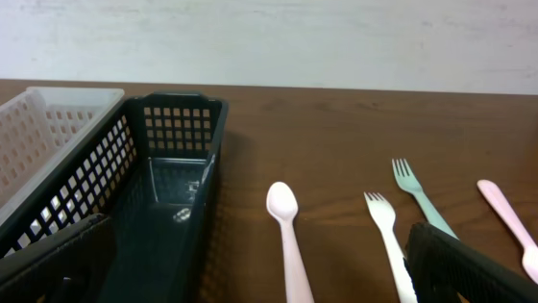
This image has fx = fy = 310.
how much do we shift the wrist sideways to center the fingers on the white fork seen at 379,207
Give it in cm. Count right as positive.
+13.0
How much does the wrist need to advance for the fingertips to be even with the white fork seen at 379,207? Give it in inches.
7.9
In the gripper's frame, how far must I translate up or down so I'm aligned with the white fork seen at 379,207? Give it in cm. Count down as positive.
+14.6
